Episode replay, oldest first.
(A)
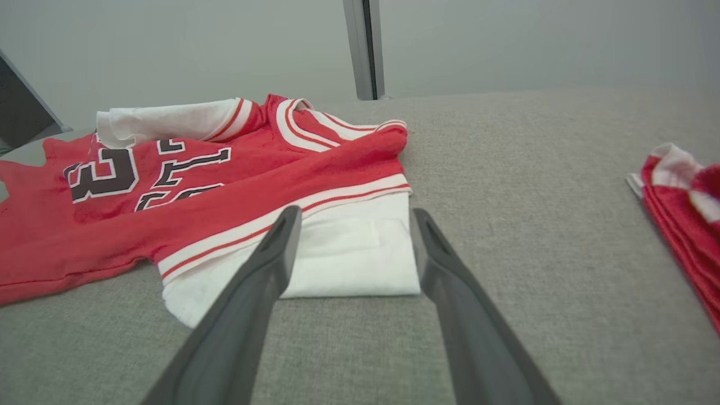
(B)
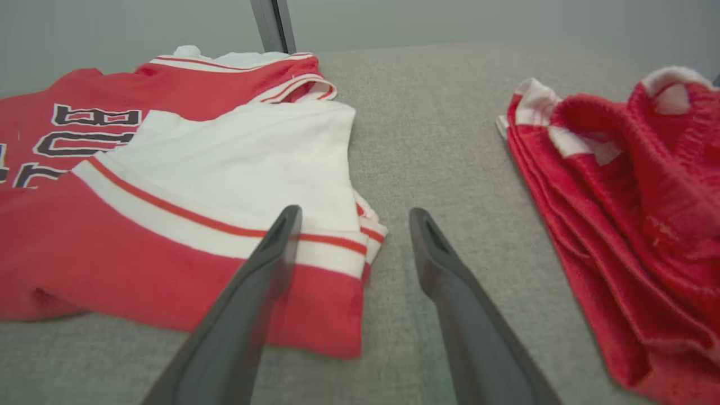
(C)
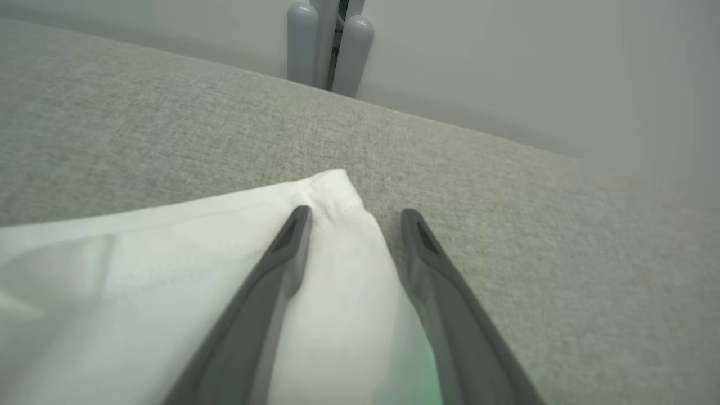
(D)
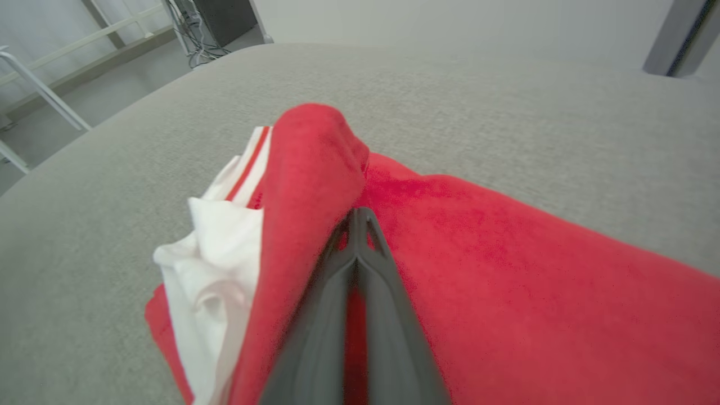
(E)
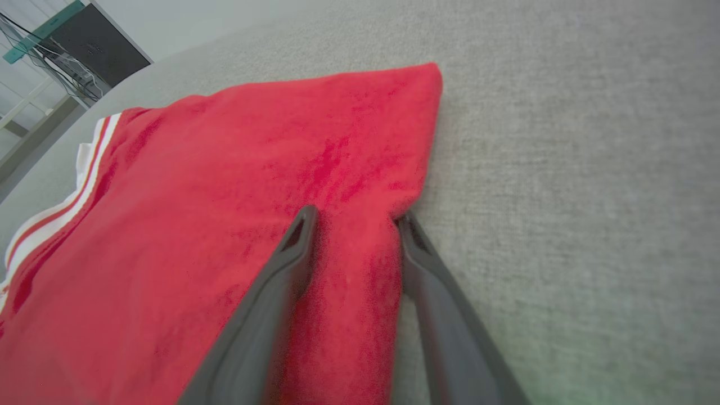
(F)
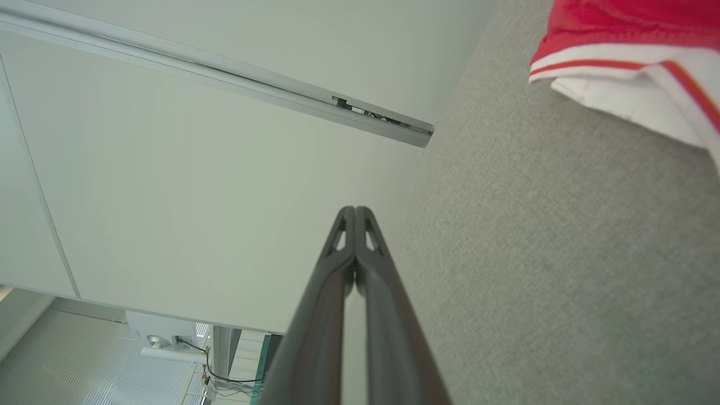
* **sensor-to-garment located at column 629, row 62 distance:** 109 mm
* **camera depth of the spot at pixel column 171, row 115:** 677 mm
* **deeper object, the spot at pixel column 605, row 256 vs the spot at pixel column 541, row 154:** The spot at pixel column 541, row 154
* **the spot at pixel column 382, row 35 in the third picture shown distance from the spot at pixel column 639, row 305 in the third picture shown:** 350 mm
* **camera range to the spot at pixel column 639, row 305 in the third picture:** 122 mm
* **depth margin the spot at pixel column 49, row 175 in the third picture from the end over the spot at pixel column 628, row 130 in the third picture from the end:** 95 mm
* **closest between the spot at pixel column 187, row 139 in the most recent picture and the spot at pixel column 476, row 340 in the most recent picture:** The spot at pixel column 476, row 340 in the most recent picture
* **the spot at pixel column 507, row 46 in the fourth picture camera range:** 486 mm
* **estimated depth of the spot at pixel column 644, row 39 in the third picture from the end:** 369 mm
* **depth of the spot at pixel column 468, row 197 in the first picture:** 179 mm
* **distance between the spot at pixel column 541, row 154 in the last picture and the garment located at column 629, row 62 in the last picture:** 79 mm
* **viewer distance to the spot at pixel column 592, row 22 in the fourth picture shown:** 396 mm
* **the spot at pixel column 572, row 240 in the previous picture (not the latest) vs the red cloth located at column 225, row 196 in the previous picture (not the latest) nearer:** The spot at pixel column 572, row 240 in the previous picture (not the latest)
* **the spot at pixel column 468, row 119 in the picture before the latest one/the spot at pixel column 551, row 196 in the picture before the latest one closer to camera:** The spot at pixel column 551, row 196 in the picture before the latest one
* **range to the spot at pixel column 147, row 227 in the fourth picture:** 181 mm
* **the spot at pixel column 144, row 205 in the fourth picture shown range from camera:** 199 mm
